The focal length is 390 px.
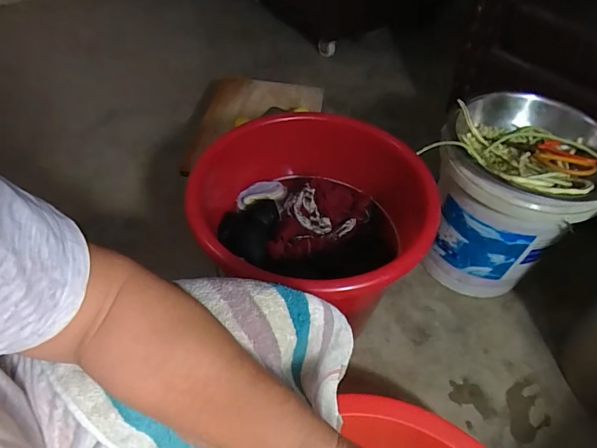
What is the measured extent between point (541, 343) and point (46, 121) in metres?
1.68

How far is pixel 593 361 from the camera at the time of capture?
0.69m

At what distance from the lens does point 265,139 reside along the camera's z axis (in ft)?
2.32

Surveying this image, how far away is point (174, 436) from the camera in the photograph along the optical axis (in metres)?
0.34

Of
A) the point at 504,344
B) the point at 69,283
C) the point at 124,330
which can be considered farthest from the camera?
the point at 504,344

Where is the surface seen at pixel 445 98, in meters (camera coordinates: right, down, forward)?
(0.418, -0.358, 1.122)

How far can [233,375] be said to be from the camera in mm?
257

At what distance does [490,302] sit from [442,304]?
0.11 metres

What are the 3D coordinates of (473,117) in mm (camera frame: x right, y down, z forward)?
(340, -207, 763)

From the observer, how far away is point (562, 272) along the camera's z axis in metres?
0.88

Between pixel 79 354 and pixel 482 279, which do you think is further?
pixel 482 279

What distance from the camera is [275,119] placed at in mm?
684

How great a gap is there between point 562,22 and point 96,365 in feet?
3.61

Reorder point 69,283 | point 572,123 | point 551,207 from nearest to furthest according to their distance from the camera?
point 69,283 < point 551,207 < point 572,123

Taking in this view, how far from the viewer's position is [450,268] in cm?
84.1

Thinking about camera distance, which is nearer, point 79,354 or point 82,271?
point 82,271

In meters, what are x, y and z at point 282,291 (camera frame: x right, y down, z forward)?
(-0.015, 0.062, 0.360)

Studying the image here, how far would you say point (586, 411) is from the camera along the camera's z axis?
2.310 feet

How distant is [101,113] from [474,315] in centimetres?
138.8

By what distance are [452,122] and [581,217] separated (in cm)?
28.1

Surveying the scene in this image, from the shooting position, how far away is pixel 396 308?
2.742 ft

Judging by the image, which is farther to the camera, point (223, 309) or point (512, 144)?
point (512, 144)

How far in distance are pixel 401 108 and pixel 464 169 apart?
59.5cm
